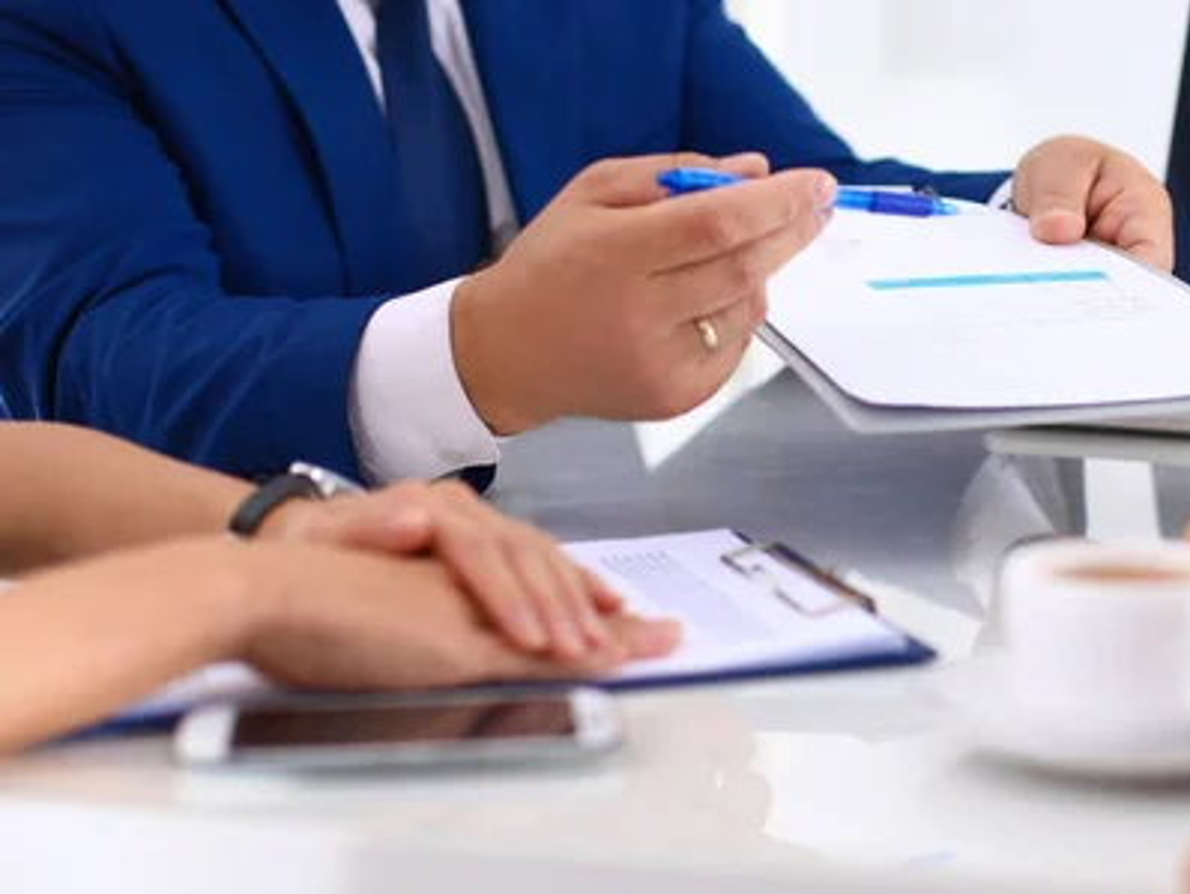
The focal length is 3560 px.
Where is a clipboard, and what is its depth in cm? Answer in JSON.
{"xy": [737, 563], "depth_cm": 137.0}
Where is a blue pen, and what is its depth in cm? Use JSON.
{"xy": [841, 198], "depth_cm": 169.5}
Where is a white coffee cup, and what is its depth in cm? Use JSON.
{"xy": [1128, 635], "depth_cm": 110.1}
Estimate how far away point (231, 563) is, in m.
1.188
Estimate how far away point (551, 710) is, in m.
1.171
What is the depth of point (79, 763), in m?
1.156
